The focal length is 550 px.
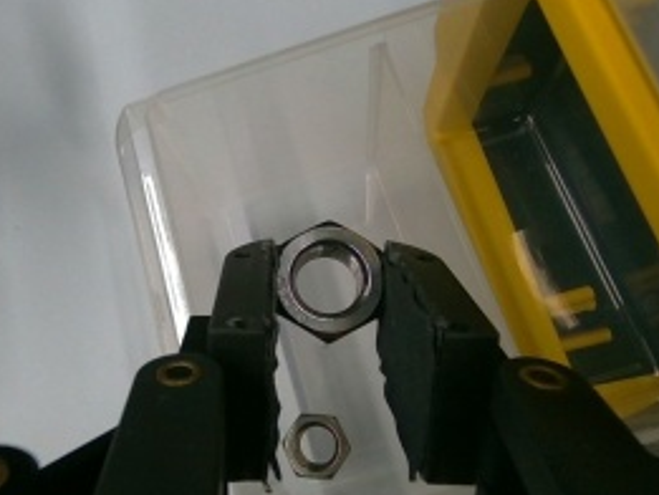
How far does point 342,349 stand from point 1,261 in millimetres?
160

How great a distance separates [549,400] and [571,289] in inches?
6.19

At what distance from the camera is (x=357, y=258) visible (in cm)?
10.4

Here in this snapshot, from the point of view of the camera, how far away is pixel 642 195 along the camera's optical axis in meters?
0.128

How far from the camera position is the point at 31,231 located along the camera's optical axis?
0.796ft

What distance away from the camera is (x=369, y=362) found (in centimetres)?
22.6

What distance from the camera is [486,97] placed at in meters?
0.206

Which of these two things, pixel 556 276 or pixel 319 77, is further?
pixel 556 276

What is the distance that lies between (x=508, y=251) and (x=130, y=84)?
19.4cm

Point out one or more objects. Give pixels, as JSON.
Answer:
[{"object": "hex nut", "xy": [326, 279]}]

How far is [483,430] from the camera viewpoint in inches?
2.99

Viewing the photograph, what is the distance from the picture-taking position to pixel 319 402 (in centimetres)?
22.1

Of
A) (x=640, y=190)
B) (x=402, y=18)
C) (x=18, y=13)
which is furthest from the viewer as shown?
(x=18, y=13)

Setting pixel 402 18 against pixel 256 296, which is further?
pixel 402 18

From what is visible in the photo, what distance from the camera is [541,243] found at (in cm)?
21.5

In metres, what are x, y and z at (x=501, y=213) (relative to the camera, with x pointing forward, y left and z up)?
(0.219, -0.065, 0.013)

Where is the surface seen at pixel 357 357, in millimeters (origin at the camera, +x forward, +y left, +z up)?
(226, -11, -45)

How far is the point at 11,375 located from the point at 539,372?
0.224 meters
